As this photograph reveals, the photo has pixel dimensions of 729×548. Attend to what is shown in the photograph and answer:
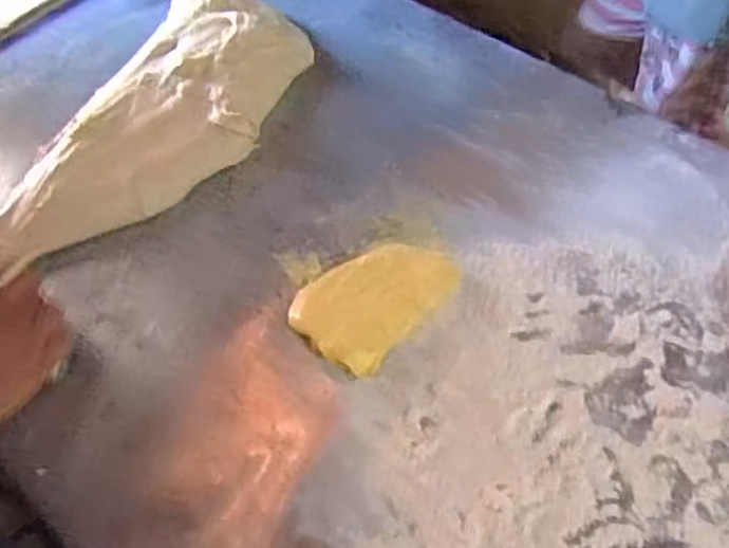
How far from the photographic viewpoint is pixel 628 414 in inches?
22.32

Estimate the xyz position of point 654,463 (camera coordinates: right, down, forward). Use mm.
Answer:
(209, 137, 542)

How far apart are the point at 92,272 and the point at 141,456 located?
17.7 centimetres

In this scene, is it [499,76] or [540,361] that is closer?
[540,361]

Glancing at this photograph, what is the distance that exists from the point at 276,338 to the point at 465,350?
0.512 ft

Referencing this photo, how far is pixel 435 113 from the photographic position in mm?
761

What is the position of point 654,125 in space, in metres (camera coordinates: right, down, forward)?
(0.281, -0.144, 0.727)

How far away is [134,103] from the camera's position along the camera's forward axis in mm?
747

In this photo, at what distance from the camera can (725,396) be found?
1.864 feet

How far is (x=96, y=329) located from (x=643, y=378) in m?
0.447

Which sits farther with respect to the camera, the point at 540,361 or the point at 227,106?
the point at 227,106

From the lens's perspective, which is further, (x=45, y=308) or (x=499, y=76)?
(x=499, y=76)

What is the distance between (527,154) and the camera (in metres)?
0.724

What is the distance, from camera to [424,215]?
0.690 metres

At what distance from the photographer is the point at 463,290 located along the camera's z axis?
2.086 ft

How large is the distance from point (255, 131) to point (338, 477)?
354 millimetres

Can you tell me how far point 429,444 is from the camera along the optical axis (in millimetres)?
562

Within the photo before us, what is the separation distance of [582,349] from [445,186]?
204 mm

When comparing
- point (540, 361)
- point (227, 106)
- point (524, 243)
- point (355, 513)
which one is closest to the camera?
point (355, 513)

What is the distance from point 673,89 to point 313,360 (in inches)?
34.86

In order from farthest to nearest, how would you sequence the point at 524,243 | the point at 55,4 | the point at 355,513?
1. the point at 55,4
2. the point at 524,243
3. the point at 355,513

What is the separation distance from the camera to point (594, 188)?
69.7 centimetres

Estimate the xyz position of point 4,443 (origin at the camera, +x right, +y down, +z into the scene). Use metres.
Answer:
(-0.271, 0.128, 0.566)
